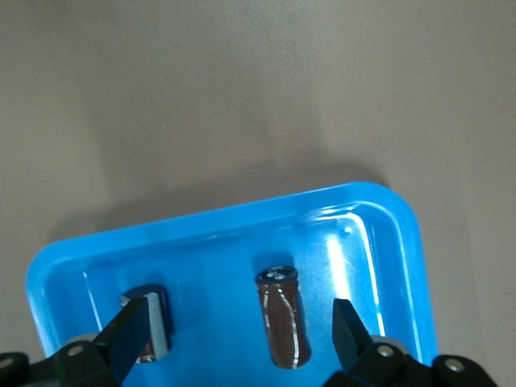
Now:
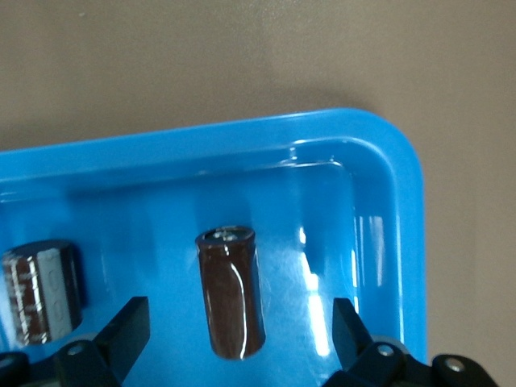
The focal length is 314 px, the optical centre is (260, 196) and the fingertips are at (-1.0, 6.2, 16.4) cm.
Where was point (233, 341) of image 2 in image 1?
[287, 355]
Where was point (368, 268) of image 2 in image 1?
[386, 291]
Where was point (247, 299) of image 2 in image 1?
[296, 322]
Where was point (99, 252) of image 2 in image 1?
[182, 292]
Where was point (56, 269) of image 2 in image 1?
[157, 308]
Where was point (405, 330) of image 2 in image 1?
[419, 339]
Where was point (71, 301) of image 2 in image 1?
[165, 330]
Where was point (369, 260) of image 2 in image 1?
[386, 285]
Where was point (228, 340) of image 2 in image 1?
[283, 354]
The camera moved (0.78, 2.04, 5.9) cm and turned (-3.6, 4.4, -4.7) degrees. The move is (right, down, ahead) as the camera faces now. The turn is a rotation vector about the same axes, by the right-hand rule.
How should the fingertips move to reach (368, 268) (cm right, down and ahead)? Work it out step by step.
In image 1: (386, 291)
Lens distortion: small
Without the rotation = (386, 291) rotated by (3.6, -4.4, 4.7) degrees = (350, 276)
Disparity in x = 350 − 368 = -18 px
Pixels from centre = 350 − 260 = 90 px
Depth = (focal length × move right − pixels from centre × move ahead) / disparity = (314 × 0.78 − 90 × 5.9) / (-18) = (244.92 − 531) / (-18) = -286.08 / (-18) = 15.9 cm
Right of the camera = (x − centre x) × depth / focal length = (368 − 260) × 15.9 / 314 = 5.5 cm
Down from the camera = (y − centre y) × depth / focal length = (268 − 196) × 15.9 / 314 = 3.6 cm
From the fingertips = (right, down, depth) − fingertips = (5.5, 3.6, 15.9) − (-1.0, 6.2, 16.4) = (6.5, -2.6, -0.5) cm
If I closed now, would that point be between the fingertips? no
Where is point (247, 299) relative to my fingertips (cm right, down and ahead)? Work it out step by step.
In image 1: (296, 322)
Lens distortion: small
Without the rotation = (296, 322) rotated by (3.6, -4.4, 4.7) degrees = (262, 301)
Disparity in x = 262 − 247 = 15 px
Pixels from centre = 262 − 260 = 2 px
Depth = (focal length × move right − pixels from centre × move ahead) / disparity = (314 × 0.78 − 2 × 5.9) / 15 = (244.92 − 11.8) / 15 = 233.12 / 15 = 15.5 cm
Right of the camera = (x − centre x) × depth / focal length = (247 − 260) × 15.5 / 314 = -0.6 cm
Down from the camera = (y − centre y) × depth / focal length = (299 − 196) × 15.5 / 314 = 5.1 cm
From the fingertips = (right, down, depth) − fingertips = (-0.6, 5.1, 15.5) − (-1.0, 6.2, 16.4) = (0.4, -1.1, -0.9) cm
If I closed now, would that point be between the fingertips? maybe
